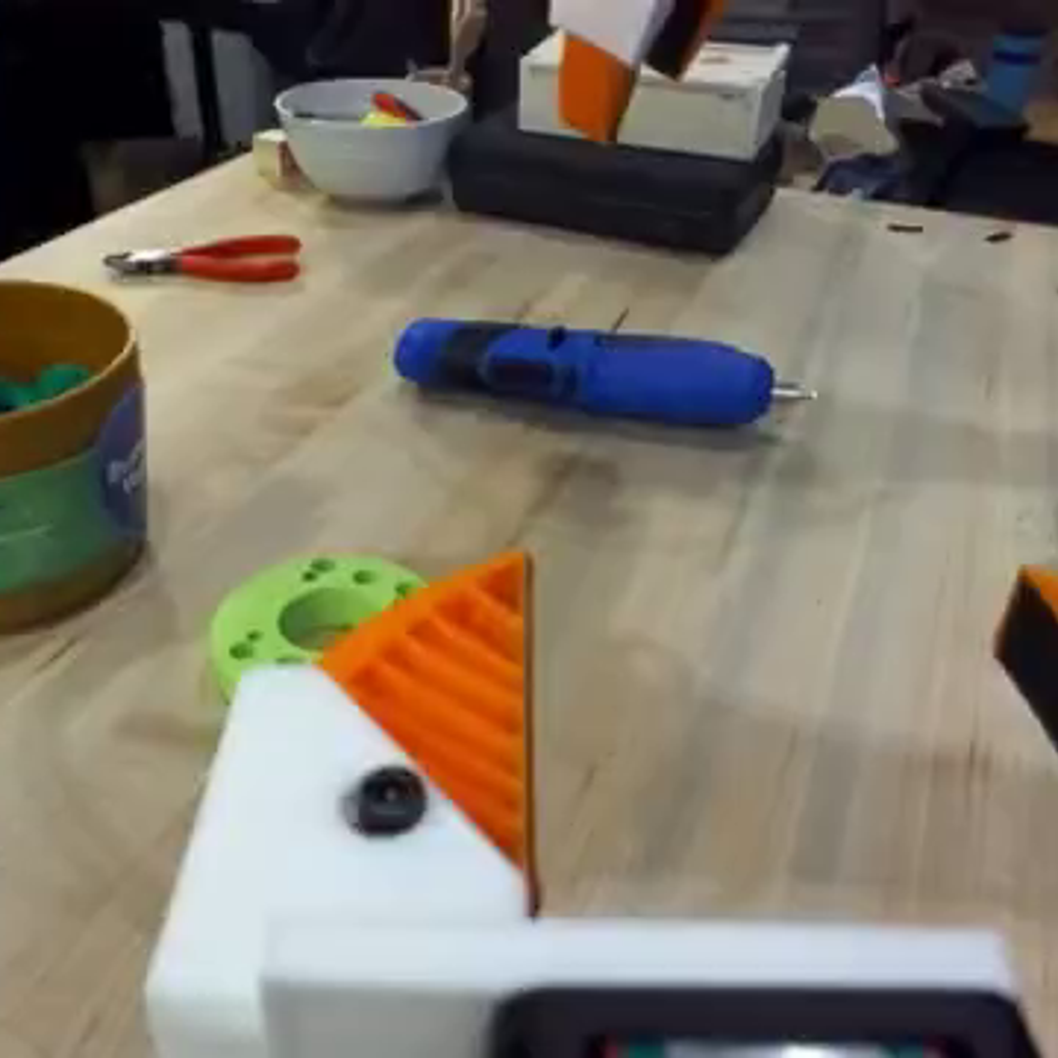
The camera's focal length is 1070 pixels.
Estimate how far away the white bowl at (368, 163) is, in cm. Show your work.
Physical size ~ 12.2 cm
Edge pixels: (289, 141), (448, 141)
Size in pixels = 448 - 289 = 159 px
Distance from the camera = focal length * physical size / size in pixels = 1070 * 12.2 / 159 = 82.1 cm
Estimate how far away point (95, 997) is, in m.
0.30
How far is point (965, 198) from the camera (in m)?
1.63
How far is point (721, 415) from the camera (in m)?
0.56
